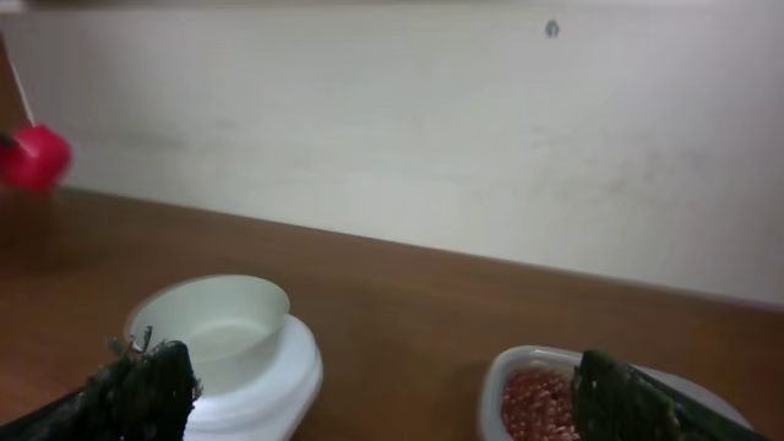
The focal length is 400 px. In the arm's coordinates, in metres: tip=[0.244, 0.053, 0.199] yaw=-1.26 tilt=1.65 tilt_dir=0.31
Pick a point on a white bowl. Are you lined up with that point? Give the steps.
White bowl: pixel (218, 312)
Spot straight below the gripper: below the picture
Gap right in the picture ≈ -0.160 m
Gap up in the picture ≈ 0.247 m
Picture right, in the arm's axes = (cos(yaw), sin(yaw)) = (cos(-1.26), sin(-1.26)) = (0.306, -0.952)
Picture up, in the arm's axes = (-sin(yaw), cos(yaw)) = (0.952, 0.306)
Move = gap right × picture right + gap up × picture up = -0.160 × (0.306, -0.952) + 0.247 × (0.952, 0.306) = (0.186, 0.228) m
Goal = tip + move = (0.244, 0.053) + (0.186, 0.228) = (0.430, 0.281) m
Distance to move = √(0.186² + 0.228²) = 0.294 m
Lined up (within 0.02 m)? 0.294 ≥ 0.02, so no
